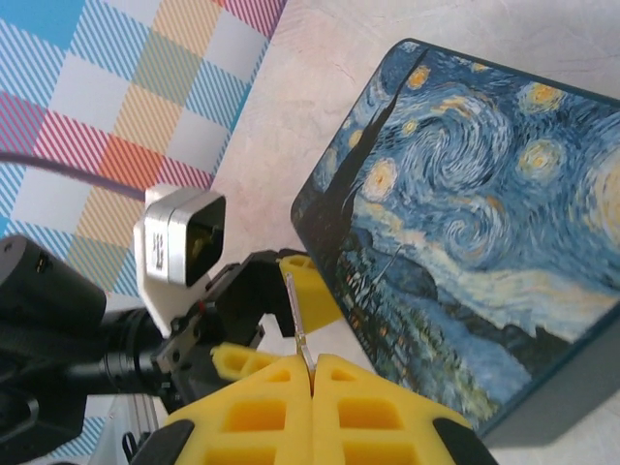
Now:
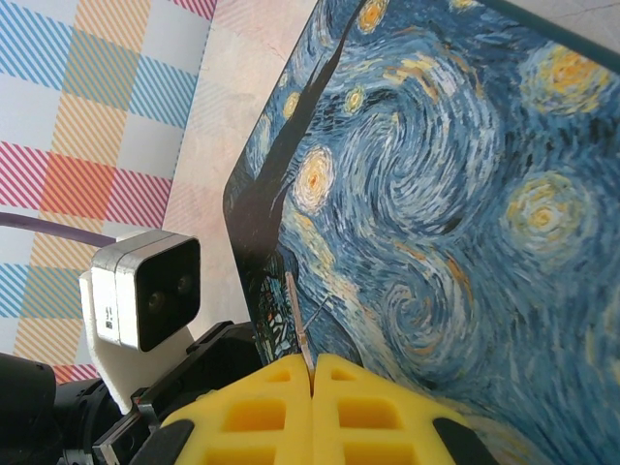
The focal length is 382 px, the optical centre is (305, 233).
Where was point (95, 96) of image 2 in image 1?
[158, 90]
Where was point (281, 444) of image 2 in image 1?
on the gripper
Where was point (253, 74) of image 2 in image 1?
[314, 84]
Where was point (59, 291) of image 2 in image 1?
[96, 262]
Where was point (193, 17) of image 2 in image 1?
[252, 33]
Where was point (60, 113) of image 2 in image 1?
[126, 101]
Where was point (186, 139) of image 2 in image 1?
[235, 136]
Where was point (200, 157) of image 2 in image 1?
[249, 153]
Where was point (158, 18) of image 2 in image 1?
[223, 30]
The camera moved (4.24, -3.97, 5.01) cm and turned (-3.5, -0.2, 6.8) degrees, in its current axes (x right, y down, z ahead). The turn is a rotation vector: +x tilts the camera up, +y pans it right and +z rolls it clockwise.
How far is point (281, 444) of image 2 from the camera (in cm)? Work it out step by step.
Match in image 1: it moves with the camera, so can't triangulate
Depth ≈ 5.8 cm
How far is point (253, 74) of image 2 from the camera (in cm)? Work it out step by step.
Match in image 1: (314, 84)
Lens distortion: small
With the camera's turn undone = (314, 84) rotated by (3.5, 0.2, -6.8) degrees = (296, 56)
Parallax in x = 296 − 253 = 43 px
Pixels from centre = 296 − 305 = -9 px
Depth = (focal length × move right − pixels from centre × move ahead) / parallax = (382 × 4.24 − (-9) × 5.01) / 43 = (1619.68 − (-45.09)) / 43 = 1664.77 / 43 = 38.7 cm
